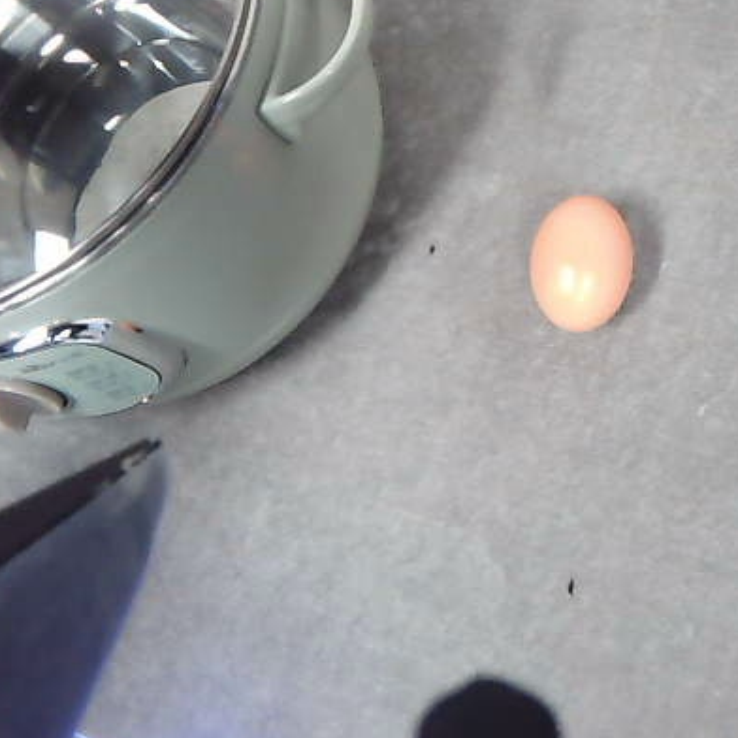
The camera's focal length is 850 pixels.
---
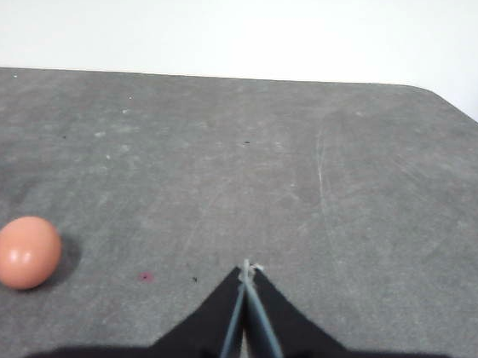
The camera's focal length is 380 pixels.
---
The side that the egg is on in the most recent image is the left.
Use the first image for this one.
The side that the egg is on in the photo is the right.
